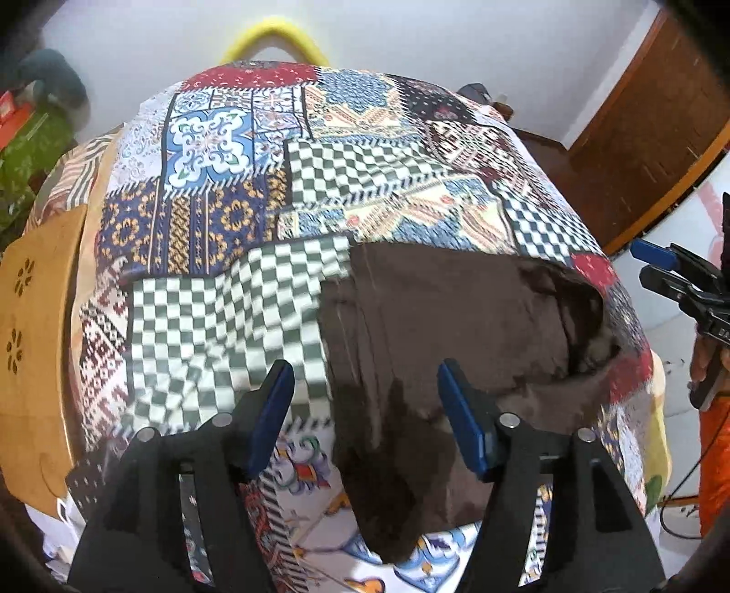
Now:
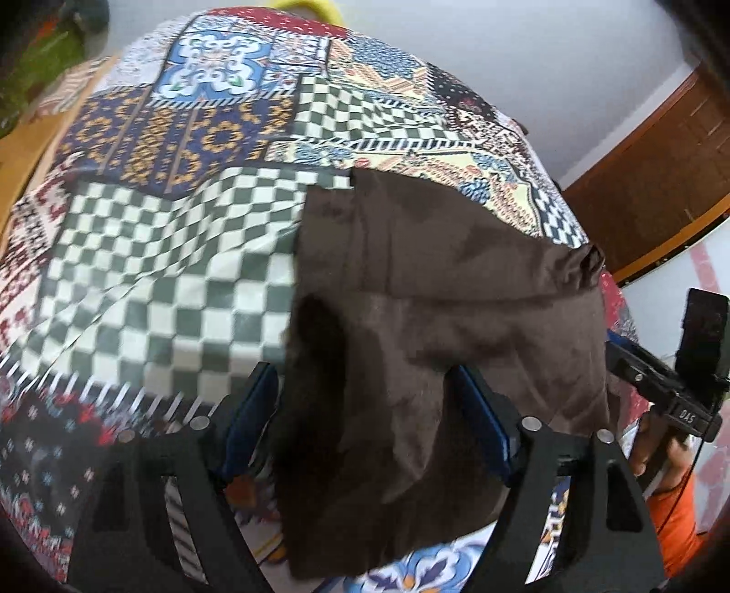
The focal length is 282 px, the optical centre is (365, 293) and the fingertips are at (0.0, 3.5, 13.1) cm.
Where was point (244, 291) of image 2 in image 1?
[289, 350]
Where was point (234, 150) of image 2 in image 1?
[250, 227]
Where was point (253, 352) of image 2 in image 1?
[303, 388]
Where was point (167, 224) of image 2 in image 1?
[216, 300]
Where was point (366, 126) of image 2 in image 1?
[351, 177]
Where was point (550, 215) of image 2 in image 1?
[522, 222]
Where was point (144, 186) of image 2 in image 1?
[188, 273]
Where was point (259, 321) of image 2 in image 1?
[303, 369]
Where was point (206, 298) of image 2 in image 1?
[266, 361]
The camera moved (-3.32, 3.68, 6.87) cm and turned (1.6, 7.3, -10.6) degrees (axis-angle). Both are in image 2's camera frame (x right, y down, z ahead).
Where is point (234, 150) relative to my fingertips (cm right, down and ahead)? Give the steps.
Same point in image 1: (250, 227)
Lens distortion: too large to triangulate
Depth by eye ≈ 21.1 cm
Right of the camera ≈ -11.9 cm
Down from the camera ≈ -13.0 cm
From the fingertips = (right, down, depth) − fingertips = (-11.9, -13.0, 21.1) − (0.0, 3.5, 13.1) = (-11.9, -16.5, 8.0) cm
Is that point where the fingertips would close? no
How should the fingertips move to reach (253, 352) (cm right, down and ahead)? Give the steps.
Same point in image 1: (303, 388)
Lens distortion: too large to triangulate
Depth by eye ≈ 11.8 cm
Right of the camera ≈ -5.0 cm
Down from the camera ≈ 2.6 cm
From the fingertips = (right, down, depth) − fingertips = (-5.0, 2.6, 11.8) − (0.0, 3.5, 13.1) = (-5.0, -0.9, -1.3) cm
Is that point where the fingertips would close? no
